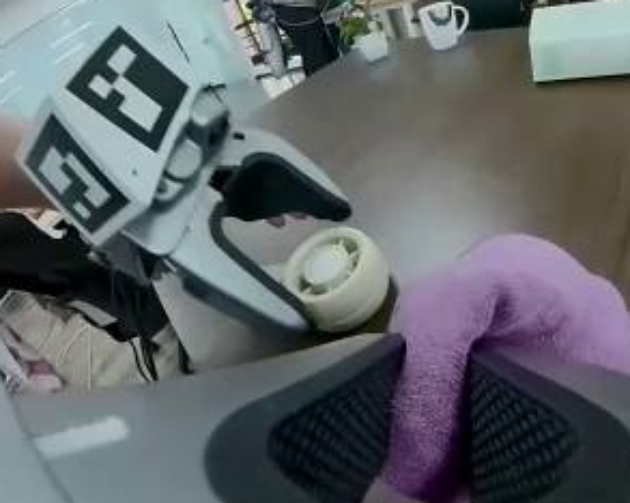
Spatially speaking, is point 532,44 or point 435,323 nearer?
point 435,323

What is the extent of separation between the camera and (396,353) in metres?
0.101

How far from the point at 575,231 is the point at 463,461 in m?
0.179

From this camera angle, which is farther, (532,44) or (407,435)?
(532,44)

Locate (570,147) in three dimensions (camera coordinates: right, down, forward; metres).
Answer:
(0.235, -0.092, 0.229)

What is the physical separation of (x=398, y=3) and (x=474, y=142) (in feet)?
6.835

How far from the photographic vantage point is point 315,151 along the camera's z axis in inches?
18.61

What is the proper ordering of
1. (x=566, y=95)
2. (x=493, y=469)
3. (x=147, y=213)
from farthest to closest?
(x=566, y=95) > (x=147, y=213) > (x=493, y=469)

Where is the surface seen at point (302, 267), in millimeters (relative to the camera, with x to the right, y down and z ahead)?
(-9, 12, 247)

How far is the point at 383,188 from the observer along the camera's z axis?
0.331 m

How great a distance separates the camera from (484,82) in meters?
0.388

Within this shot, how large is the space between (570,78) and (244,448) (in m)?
0.470

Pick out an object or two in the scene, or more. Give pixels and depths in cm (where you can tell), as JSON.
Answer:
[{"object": "fan", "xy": [332, 271], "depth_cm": 22.7}, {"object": "purple cloth", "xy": [519, 308]}]

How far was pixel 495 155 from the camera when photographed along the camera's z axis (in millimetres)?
276

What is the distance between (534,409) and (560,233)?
18.1 cm

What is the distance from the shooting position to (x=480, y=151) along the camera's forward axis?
0.292m

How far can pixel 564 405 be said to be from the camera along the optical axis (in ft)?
0.191

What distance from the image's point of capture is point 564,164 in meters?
0.222
